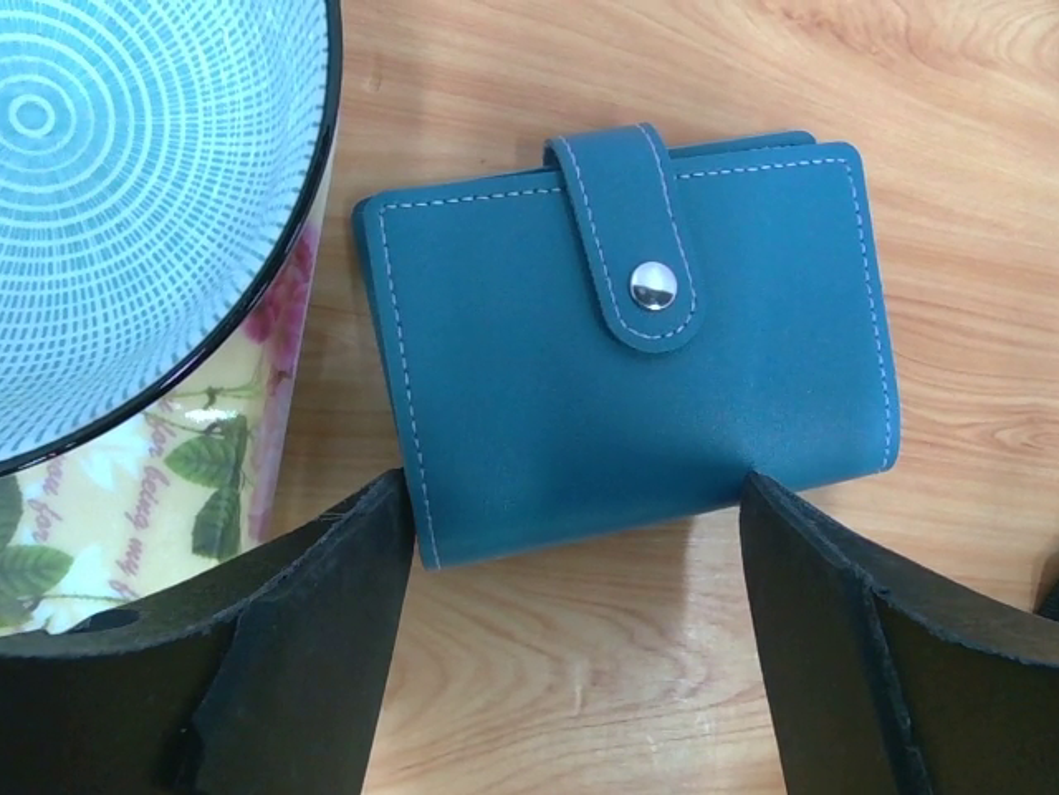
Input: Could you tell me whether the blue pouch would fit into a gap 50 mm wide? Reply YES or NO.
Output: NO
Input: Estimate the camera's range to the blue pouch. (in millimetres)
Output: Roughly 139 mm
